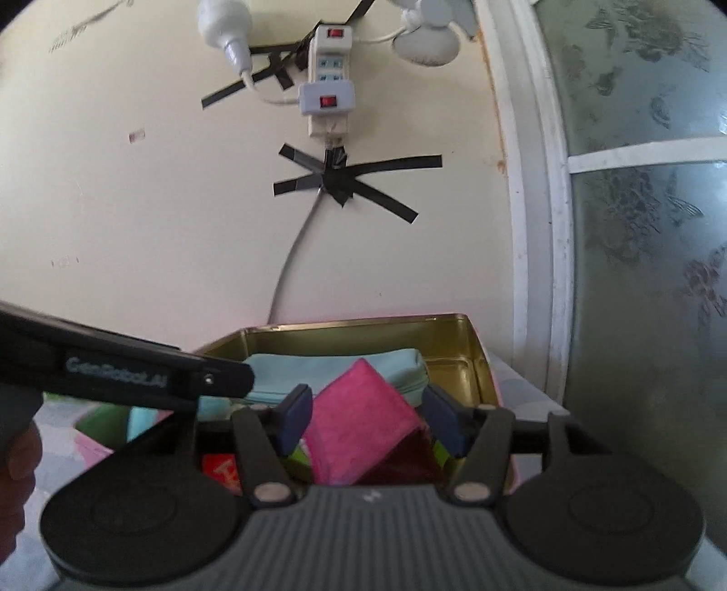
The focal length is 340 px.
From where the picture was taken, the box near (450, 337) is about 39.3 centimeters away.
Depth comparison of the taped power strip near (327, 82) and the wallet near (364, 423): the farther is the taped power strip.
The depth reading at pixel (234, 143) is 40.3 centimeters.
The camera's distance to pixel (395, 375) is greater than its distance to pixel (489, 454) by 23.8 centimeters.
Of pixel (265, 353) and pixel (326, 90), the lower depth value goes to pixel (326, 90).
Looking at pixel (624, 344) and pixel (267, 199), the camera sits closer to pixel (624, 344).
